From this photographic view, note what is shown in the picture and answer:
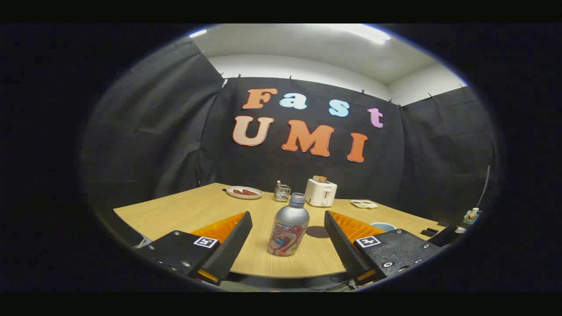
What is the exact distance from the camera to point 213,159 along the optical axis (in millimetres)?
909

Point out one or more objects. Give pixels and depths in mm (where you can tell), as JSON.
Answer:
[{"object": "table", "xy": [184, 208]}, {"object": "blue cup", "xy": [383, 226]}, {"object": "bottle", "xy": [288, 230], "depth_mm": 229}]

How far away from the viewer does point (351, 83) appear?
1138mm

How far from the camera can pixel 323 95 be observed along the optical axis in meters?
0.915

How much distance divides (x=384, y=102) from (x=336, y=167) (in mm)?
826

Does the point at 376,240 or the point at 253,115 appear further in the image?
the point at 253,115

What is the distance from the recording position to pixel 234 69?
1.115m

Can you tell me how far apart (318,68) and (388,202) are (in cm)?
157.2

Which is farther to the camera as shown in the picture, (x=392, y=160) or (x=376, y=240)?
(x=392, y=160)

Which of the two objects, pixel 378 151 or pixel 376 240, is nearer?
pixel 376 240

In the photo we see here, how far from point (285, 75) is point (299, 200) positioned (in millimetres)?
1348

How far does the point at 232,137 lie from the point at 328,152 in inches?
25.52

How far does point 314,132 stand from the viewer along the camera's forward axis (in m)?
0.898

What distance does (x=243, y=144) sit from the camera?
0.907m

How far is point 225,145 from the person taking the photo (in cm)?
91.2

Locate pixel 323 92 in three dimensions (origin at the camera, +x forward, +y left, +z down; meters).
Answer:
(0.916, -0.297, -0.603)

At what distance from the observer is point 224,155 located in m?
0.911

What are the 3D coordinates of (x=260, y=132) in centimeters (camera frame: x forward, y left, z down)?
(90.7, 14.7, -23.2)
